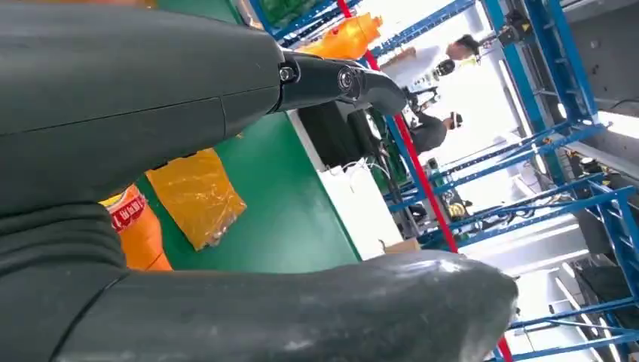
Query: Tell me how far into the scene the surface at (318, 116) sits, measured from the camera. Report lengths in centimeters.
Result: 81.3 cm
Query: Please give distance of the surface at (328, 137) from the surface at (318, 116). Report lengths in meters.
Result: 0.059 m
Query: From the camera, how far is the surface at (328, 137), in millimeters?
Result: 823 mm
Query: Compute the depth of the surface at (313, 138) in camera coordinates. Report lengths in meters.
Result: 0.833 m
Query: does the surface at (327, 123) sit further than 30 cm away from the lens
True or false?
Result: true
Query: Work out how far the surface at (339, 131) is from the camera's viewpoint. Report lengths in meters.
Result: 0.823 m
